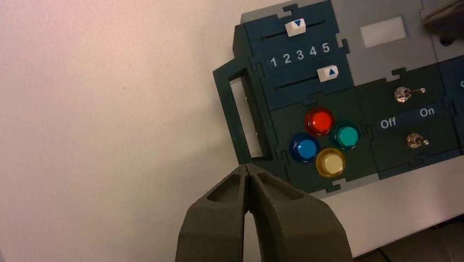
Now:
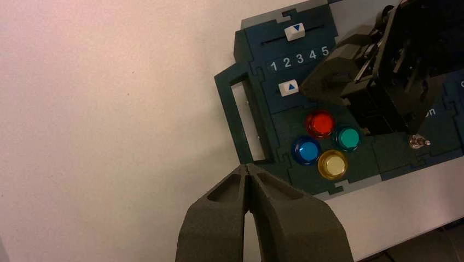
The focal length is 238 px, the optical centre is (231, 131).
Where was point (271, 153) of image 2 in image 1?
[269, 150]
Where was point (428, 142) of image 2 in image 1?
[426, 142]
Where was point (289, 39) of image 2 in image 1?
[289, 35]
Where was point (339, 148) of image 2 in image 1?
[337, 146]
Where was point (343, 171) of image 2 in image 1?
[341, 169]
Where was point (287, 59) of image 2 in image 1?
[287, 55]
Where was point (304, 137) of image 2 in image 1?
[303, 135]
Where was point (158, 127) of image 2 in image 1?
[155, 122]
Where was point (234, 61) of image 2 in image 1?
[233, 56]
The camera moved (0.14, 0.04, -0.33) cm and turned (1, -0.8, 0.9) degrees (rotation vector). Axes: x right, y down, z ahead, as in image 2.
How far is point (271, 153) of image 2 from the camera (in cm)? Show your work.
In image 1: (269, 150)
Lens distortion: small
With the camera's turn undone = (269, 150) rotated by (-1, 0.8, -0.9) degrees = (273, 154)
Disparity in x = 273 − 271 = 2 px, too small to triangulate
Estimated depth ≈ 26.2 cm
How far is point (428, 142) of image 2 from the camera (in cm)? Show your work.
In image 1: (426, 142)
Lens distortion: small
With the camera's turn undone = (426, 142) rotated by (-1, 0.8, -0.9) degrees = (432, 143)
Disparity in x = 432 − 428 = 4 px, too small to triangulate
Estimated depth ≈ 26.0 cm
